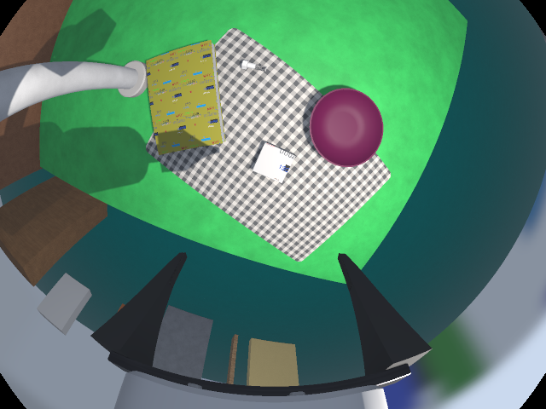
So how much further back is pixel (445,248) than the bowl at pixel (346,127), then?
102.0 centimetres.

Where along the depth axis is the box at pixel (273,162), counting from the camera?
39.9 centimetres.

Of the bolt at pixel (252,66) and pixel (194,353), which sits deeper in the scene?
Pixel (194,353).

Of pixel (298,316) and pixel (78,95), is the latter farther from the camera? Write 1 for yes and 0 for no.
0

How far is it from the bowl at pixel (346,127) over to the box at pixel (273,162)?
17.7 centimetres.

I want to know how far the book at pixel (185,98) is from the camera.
33.1 centimetres.

